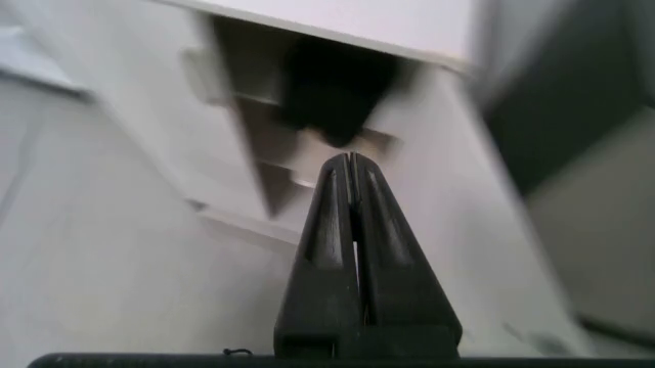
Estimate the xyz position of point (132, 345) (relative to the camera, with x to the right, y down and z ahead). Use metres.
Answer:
(-0.599, 0.508, 1.033)

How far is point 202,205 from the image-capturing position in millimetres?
1153

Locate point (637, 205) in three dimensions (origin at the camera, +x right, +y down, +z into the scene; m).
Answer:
(0.420, 0.033, 0.452)

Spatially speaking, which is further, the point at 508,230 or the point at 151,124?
the point at 151,124

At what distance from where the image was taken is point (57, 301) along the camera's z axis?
3.562ft

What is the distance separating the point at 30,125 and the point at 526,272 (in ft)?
5.697

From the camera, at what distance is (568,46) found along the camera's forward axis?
18.38 inches

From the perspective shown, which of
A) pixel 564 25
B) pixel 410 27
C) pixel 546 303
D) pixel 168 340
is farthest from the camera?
pixel 168 340

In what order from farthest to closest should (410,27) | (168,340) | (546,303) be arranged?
(168,340), (410,27), (546,303)

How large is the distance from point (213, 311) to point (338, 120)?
0.820 metres

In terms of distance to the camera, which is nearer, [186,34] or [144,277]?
[186,34]

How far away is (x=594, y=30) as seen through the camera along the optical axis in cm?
41.6

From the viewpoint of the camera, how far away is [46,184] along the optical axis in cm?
123.6

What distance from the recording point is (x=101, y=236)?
1.164 meters

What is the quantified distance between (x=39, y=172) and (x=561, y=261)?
1661mm

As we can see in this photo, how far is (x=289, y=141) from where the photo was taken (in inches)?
33.23

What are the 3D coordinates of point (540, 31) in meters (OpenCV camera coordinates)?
(0.381, -0.267, 0.593)

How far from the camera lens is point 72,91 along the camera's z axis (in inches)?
52.43

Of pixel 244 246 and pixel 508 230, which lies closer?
pixel 508 230

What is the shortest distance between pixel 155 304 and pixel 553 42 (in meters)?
1.231

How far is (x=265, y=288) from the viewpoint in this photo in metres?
1.101

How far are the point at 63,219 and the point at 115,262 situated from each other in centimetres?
26.3

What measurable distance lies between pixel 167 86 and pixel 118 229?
2.872 feet
